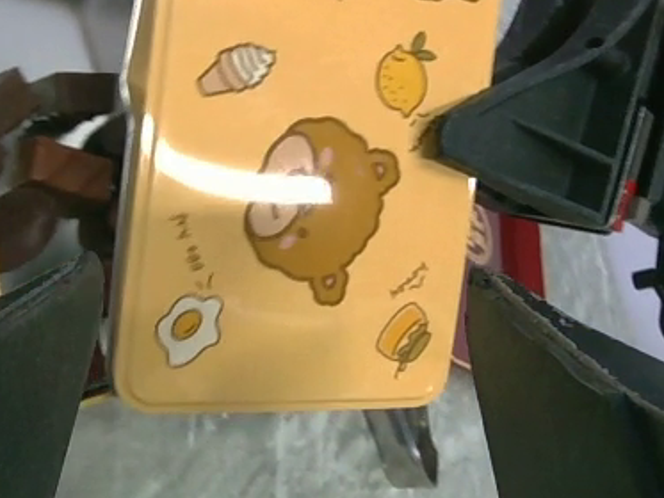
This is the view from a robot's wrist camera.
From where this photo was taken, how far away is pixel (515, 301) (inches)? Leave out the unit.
4.7

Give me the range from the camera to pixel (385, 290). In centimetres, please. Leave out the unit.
23.5

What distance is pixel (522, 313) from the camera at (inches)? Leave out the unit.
4.5

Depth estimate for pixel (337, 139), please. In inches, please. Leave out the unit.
8.6

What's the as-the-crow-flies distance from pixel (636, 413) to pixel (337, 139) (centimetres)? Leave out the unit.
15.5

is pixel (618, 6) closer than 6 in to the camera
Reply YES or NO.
NO.

